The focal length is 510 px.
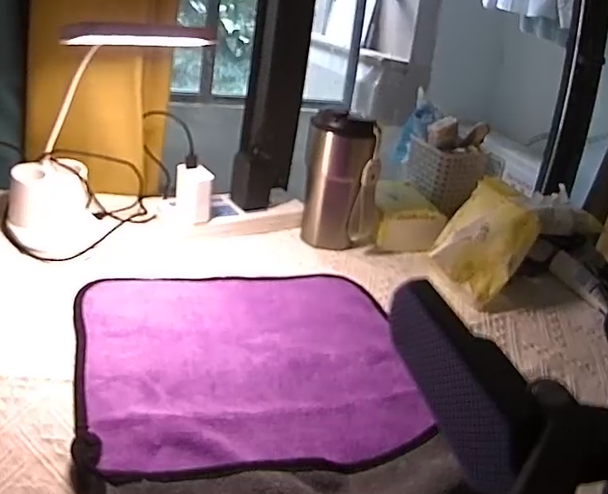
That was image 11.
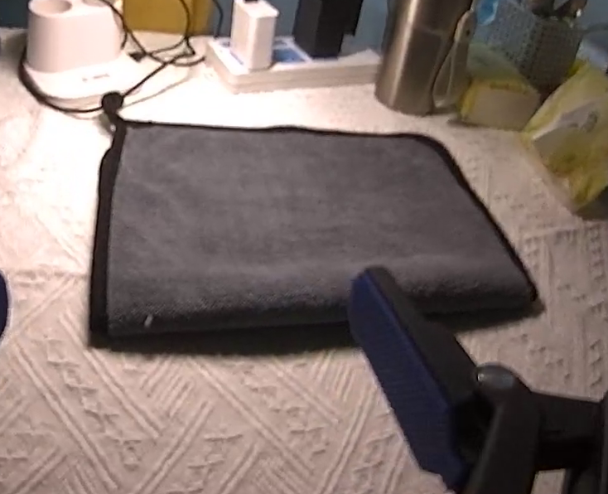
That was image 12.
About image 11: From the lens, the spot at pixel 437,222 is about 26.1 in away.
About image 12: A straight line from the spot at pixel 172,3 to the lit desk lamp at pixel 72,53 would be 4.9 in long.
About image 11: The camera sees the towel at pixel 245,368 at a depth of 16.6 in.
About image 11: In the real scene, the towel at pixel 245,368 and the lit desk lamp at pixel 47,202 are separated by 11.5 in, point to point.
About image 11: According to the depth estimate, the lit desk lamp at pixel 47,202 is 20.0 in from the camera.
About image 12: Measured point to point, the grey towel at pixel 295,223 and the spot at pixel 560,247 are 9.7 in apart.
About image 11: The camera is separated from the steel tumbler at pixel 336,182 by 23.6 in.
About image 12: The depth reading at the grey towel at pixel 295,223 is 13.9 in.
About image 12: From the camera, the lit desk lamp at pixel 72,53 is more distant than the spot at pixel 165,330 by 5.1 in.
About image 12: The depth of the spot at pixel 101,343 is 10.2 in.
